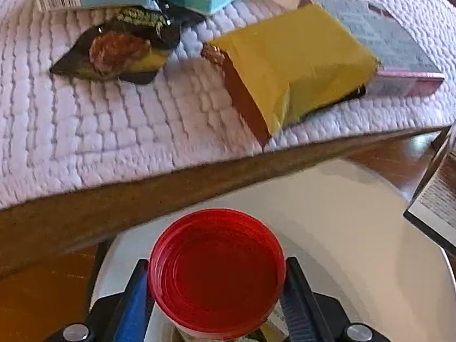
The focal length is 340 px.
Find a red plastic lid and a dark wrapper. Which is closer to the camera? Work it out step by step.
Red plastic lid: pixel (218, 272), depth ~ 11.6 cm
Dark wrapper: pixel (120, 51), depth ~ 15.4 cm
Comparison: 11.6 < 15.4
Closer to the camera: red plastic lid
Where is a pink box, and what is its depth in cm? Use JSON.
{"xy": [387, 43], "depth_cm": 16.5}
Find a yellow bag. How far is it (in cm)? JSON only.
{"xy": [295, 65], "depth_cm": 13.0}
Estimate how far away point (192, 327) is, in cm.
10.5
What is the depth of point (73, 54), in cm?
15.5
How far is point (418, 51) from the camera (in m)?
0.168
